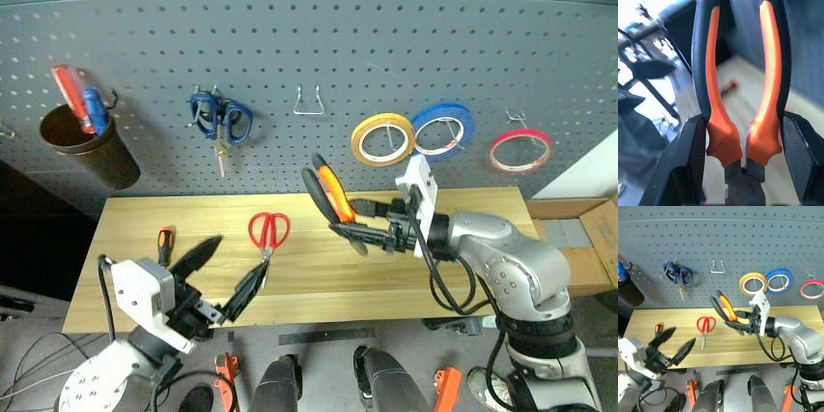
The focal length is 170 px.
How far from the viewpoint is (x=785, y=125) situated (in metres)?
0.087

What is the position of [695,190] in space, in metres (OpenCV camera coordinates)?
(-0.010, 0.036, 0.068)

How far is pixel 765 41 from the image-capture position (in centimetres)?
8.9

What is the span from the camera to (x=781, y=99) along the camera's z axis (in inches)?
3.42

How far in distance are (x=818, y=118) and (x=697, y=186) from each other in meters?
0.329

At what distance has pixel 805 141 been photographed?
0.220 ft

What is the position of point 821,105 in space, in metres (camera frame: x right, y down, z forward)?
(0.212, 0.006, 0.345)

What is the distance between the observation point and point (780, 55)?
0.086 meters

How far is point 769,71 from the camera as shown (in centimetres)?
8.7

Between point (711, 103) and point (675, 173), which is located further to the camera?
point (711, 103)

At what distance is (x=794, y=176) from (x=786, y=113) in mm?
31

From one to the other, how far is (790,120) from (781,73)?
25 millimetres

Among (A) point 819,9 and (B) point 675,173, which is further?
(A) point 819,9

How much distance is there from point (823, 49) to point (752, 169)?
249 millimetres

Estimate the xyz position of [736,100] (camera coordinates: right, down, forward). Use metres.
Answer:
(0.043, -0.008, 0.465)

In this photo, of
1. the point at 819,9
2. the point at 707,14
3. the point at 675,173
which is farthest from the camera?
the point at 819,9

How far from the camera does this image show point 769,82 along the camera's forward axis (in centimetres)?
8.7

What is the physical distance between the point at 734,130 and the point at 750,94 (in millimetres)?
377

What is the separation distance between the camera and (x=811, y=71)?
312 millimetres

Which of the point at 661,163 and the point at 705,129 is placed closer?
the point at 661,163

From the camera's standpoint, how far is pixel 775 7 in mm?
86

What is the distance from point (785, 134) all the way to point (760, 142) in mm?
13

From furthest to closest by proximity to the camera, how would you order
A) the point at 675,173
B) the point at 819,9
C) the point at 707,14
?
the point at 819,9 → the point at 707,14 → the point at 675,173
